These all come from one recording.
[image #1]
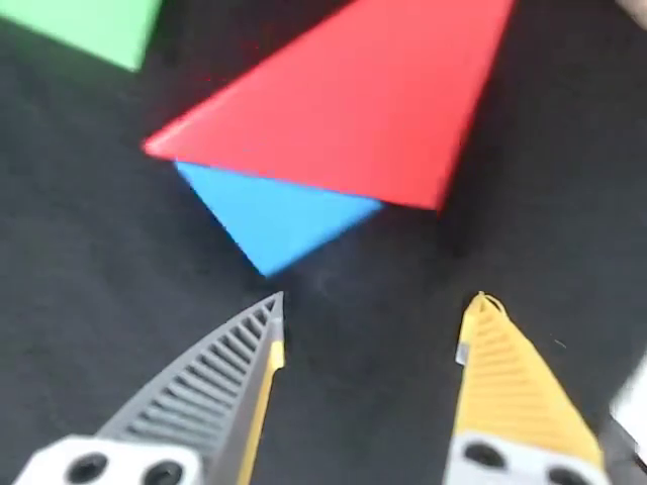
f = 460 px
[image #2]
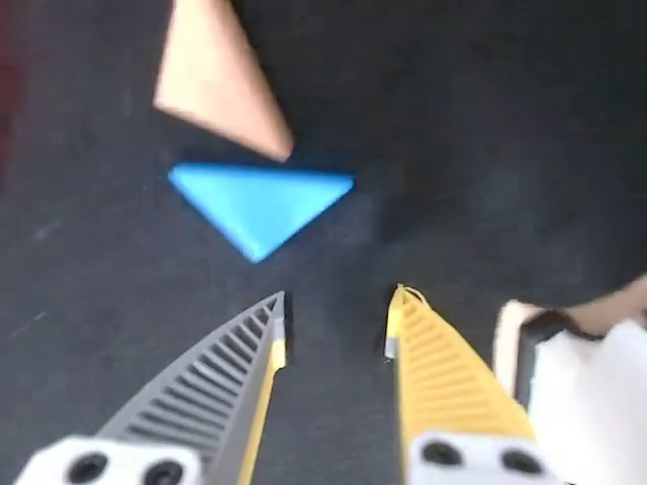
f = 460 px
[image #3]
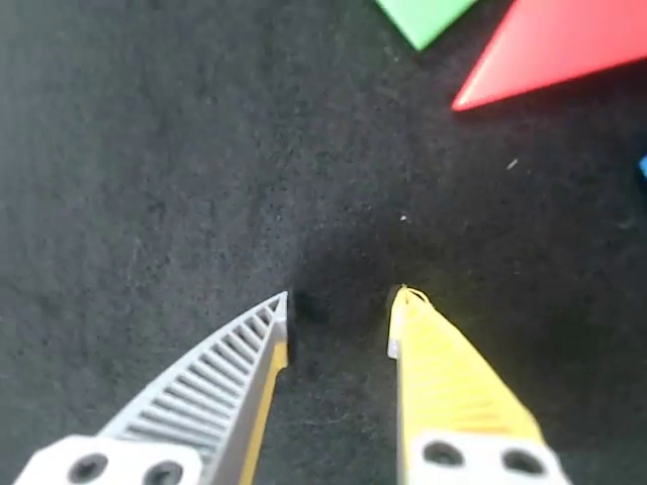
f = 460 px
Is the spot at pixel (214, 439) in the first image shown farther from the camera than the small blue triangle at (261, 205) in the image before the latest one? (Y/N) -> N.
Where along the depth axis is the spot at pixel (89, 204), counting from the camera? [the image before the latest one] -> 0.137 metres.
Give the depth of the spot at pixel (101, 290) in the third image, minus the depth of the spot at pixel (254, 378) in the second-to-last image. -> 0.051 metres.
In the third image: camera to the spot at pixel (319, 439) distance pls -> 0.154 metres.
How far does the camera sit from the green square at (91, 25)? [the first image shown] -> 0.095 metres.
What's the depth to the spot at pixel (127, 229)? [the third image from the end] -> 0.115 metres.
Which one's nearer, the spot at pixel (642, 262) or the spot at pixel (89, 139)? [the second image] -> The spot at pixel (89, 139).
